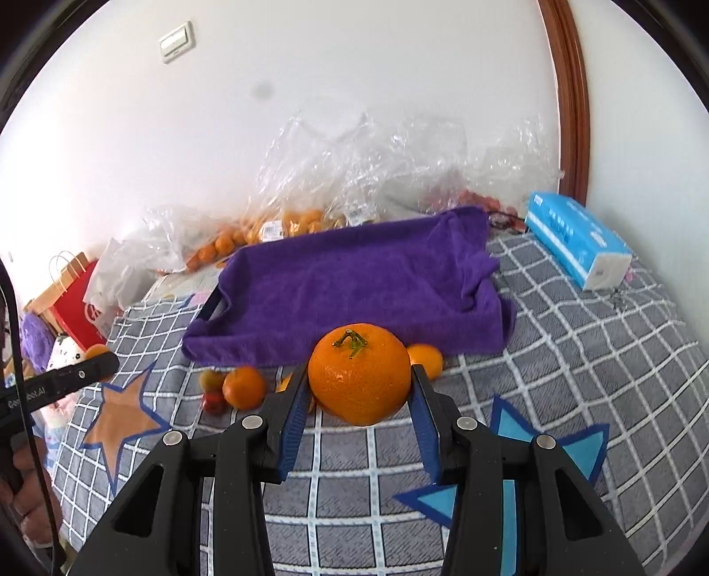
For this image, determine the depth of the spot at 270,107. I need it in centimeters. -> 40 cm
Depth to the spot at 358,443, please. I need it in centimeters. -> 18 cm
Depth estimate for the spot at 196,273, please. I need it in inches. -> 18 in
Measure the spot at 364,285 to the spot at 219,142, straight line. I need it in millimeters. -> 444 mm
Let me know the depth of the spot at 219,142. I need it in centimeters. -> 44 cm
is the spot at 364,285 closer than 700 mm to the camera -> Yes
